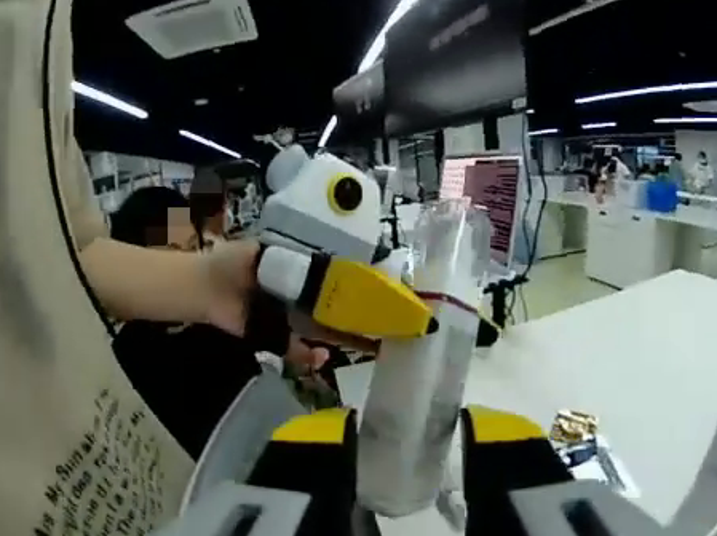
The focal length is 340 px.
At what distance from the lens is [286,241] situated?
19.5 cm

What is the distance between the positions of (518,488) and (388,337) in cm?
6.8

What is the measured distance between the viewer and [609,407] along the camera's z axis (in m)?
0.353

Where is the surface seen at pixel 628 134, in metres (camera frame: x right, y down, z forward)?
(4.207, -2.158, 3.729)

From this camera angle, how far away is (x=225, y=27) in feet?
6.824

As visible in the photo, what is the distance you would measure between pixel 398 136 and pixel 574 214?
3.477 metres

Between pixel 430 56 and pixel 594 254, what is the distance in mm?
2797

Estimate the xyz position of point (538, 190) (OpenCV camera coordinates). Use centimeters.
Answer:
(202.8, -88.9, 334.0)

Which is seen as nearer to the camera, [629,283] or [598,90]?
[629,283]

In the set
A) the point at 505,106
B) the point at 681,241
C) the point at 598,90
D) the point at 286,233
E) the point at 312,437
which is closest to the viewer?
the point at 312,437

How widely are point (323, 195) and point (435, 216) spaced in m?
0.100

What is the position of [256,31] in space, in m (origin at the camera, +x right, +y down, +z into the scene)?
(-0.968, -1.997, 2.260)

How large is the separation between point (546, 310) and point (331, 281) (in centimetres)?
255.1

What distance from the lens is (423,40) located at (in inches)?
24.04

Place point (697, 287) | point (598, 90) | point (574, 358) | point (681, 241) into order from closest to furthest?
1. point (574, 358)
2. point (697, 287)
3. point (681, 241)
4. point (598, 90)

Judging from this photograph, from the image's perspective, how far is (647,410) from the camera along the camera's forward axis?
31.2 cm

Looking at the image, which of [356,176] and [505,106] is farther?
[505,106]

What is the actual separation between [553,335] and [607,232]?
248.6 centimetres

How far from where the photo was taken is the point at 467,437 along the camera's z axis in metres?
0.085

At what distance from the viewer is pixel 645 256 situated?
1885 mm

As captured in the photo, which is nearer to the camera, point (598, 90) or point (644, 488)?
point (644, 488)

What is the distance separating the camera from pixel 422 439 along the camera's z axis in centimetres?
9.9

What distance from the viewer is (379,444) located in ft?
0.334
